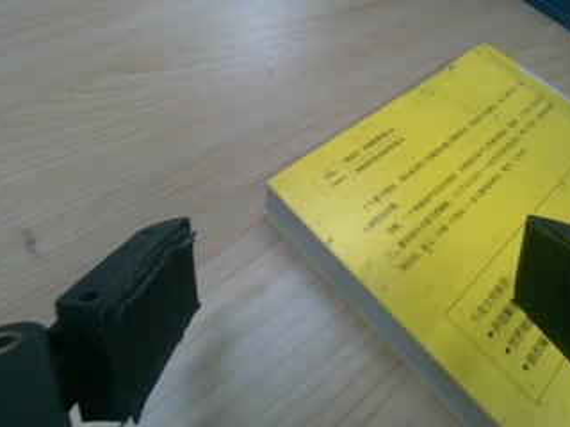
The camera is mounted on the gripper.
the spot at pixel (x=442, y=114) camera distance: 156 millimetres
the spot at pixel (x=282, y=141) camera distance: 168 millimetres
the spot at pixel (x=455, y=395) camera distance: 110 millimetres
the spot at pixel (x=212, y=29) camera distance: 202 millimetres
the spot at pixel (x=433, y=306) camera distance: 115 millimetres
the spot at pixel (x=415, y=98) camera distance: 159 millimetres
